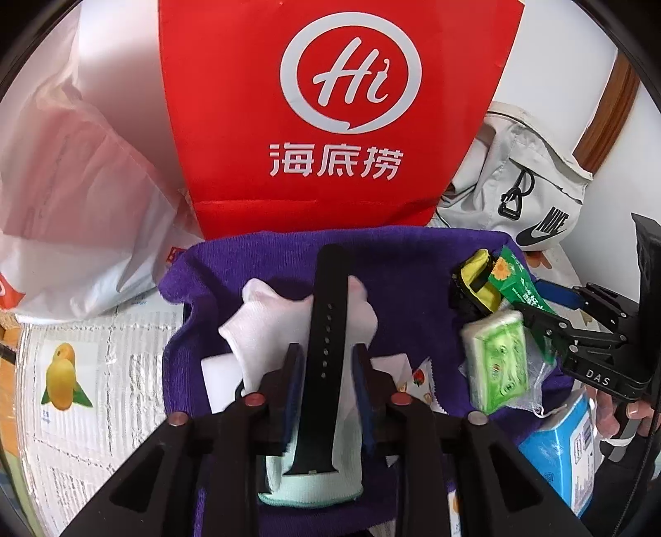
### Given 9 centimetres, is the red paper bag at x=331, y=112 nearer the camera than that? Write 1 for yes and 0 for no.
0

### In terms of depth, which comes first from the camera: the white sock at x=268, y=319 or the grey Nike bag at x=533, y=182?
The white sock

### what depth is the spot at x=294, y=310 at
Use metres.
0.132 metres

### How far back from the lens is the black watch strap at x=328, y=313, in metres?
0.134 metres

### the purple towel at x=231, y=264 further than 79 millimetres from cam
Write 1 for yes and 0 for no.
1

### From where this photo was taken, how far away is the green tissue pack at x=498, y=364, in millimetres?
153 millimetres

